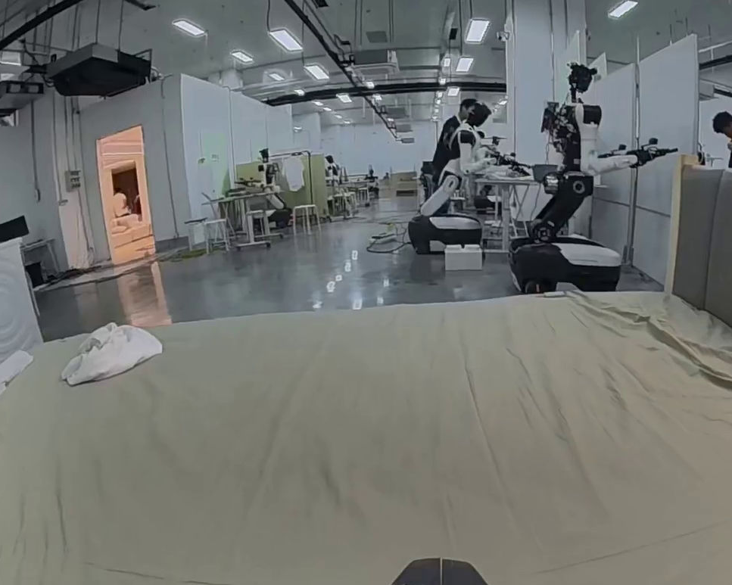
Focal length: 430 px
> Not the pixel distance, the real one: how far is the point at (120, 175) from the point at (334, 517)? Round it.
7.9m
> How much is the distance from the point at (431, 283) to the point at (291, 45)? Round it.
5.6m
> By how much does the camera's distance to the point at (303, 39) exceed its distance to the point at (334, 517)? Round it.
6.3m
> Estimate how far from the lens the point at (405, 297) is. Round it.
3.0m
> Which sits closer to the camera, the point at (120, 175) or the point at (431, 283), in this frame?
the point at (431, 283)
